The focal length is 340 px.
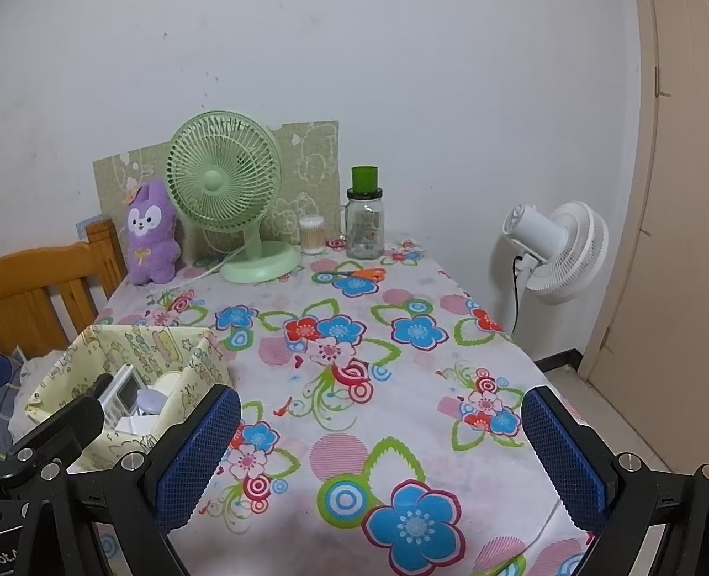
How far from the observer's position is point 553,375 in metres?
1.304

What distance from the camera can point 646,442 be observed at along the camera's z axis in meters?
0.872

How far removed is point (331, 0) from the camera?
544 mm

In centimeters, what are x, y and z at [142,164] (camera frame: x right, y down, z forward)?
(-48.5, -27.8, 62.6)

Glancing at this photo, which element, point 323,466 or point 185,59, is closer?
point 323,466

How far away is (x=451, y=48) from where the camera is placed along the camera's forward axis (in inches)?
25.17

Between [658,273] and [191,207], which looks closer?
[191,207]

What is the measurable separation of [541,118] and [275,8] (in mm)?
743

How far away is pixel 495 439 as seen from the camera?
0.300 meters

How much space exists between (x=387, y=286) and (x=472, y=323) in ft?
0.561

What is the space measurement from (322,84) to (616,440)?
1541 mm

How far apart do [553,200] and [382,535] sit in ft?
3.305

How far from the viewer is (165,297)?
0.595m

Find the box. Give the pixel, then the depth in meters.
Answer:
[123,355], 0.349 meters

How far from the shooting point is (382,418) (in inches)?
13.44

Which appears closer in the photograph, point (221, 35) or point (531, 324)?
point (221, 35)

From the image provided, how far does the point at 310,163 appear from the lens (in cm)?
72.4

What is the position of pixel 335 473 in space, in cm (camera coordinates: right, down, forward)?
(-2.0, 17.3, 28.6)
